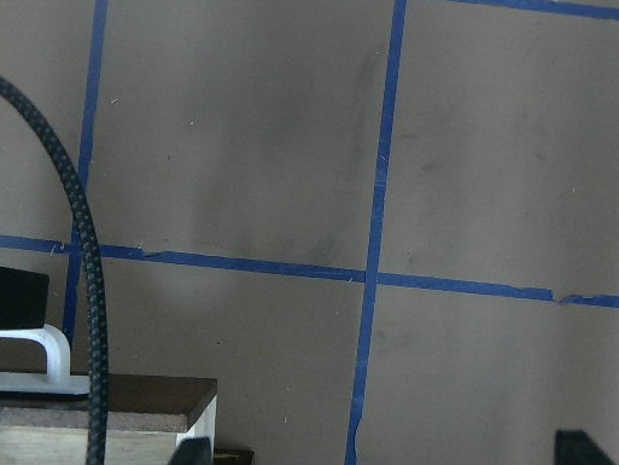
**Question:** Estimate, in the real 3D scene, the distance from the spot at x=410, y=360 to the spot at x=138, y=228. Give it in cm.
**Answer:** 25.2

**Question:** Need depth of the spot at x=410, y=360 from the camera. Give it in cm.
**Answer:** 46.6

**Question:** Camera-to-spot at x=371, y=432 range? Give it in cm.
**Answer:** 46.7

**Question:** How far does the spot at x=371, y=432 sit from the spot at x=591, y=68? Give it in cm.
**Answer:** 35.7

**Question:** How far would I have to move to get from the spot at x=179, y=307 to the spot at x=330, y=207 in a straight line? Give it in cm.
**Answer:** 15.0

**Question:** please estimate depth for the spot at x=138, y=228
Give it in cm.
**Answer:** 46.9

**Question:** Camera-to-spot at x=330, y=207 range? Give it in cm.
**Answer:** 46.6

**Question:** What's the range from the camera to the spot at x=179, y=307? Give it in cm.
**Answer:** 47.0

